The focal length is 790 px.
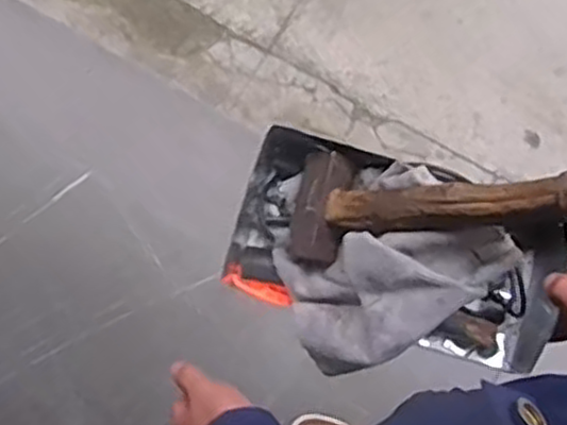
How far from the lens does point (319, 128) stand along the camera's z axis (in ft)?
6.494

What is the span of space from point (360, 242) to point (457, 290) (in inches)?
3.48

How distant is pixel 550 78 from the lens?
1.998 m

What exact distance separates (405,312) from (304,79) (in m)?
1.491

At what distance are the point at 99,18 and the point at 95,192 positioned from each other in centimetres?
67.5

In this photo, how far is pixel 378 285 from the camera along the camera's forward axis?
0.625 meters

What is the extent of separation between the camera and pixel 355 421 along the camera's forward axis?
1.492 metres

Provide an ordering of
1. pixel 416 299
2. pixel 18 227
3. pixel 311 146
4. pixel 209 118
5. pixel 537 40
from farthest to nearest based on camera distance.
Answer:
1. pixel 537 40
2. pixel 209 118
3. pixel 18 227
4. pixel 311 146
5. pixel 416 299

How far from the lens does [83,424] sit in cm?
151.5

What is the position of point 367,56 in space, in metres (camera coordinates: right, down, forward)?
(0.221, -0.406, 2.061)

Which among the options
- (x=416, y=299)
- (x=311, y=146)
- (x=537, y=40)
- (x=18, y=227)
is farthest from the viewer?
(x=537, y=40)

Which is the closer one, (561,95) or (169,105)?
(169,105)

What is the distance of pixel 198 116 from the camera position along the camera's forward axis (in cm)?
183.0

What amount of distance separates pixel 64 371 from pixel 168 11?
3.321 ft

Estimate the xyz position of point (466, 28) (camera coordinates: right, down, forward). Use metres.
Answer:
(0.484, -0.488, 2.068)

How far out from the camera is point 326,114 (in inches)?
78.75

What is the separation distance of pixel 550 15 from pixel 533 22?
0.169 feet

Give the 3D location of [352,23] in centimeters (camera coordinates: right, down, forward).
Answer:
(18.4, -49.6, 208.8)

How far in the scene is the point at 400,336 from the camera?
0.605 meters

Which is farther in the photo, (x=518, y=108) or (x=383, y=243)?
(x=518, y=108)

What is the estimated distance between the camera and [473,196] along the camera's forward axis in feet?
1.867

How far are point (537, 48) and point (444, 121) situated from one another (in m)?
0.329
